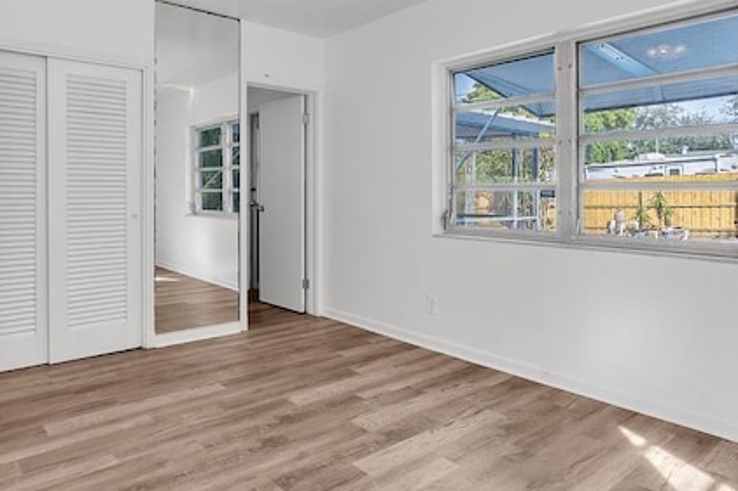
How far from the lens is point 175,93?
4034mm

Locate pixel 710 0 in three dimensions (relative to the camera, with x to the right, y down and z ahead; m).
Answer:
(1.67, -1.21, 2.74)

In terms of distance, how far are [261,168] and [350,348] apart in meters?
2.34

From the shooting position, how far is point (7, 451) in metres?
2.36

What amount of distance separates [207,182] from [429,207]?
1790mm

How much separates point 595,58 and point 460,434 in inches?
89.0

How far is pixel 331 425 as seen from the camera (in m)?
2.75

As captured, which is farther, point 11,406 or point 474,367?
point 474,367

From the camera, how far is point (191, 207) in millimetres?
4233

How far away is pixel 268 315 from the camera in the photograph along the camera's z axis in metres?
5.11

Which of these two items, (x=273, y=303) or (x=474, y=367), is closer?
(x=474, y=367)

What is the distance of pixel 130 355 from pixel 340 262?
1.91m

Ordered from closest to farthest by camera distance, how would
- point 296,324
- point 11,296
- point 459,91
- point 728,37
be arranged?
1. point 728,37
2. point 11,296
3. point 459,91
4. point 296,324

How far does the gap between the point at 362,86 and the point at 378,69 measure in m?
0.23

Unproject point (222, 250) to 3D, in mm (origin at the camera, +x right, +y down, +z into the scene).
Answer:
(-1219, 39, 4438)

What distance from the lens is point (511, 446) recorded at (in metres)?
2.60

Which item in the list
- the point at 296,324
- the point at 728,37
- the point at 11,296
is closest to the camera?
the point at 728,37

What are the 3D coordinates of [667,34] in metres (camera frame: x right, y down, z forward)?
(1.58, -1.13, 2.97)

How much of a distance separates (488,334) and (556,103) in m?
1.55

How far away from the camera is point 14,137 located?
3312mm

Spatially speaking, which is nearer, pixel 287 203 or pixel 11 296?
pixel 11 296

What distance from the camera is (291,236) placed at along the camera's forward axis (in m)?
5.21

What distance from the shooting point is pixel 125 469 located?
2.26m
